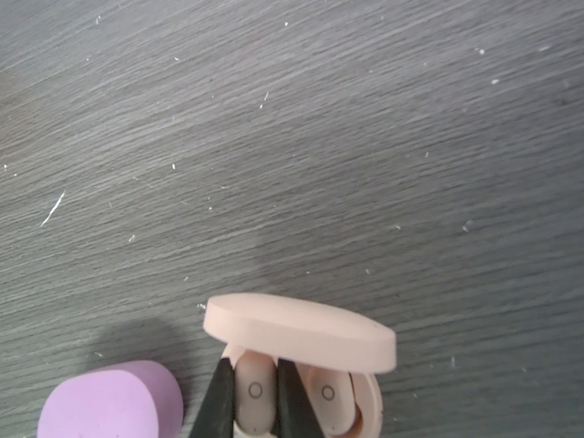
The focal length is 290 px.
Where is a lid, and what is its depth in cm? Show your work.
Position in the image: (111, 414)
Endpoints: (42, 411), (182, 411)
Apparent span = 182 − 42 = 140 px
Physical span ≈ 5.9 cm
Depth = focal length × physical span / apparent span = 290 × 5.9 / 140 = 12.2 cm
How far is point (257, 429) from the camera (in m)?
0.067
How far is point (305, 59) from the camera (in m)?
0.150
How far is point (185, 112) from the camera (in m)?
0.164
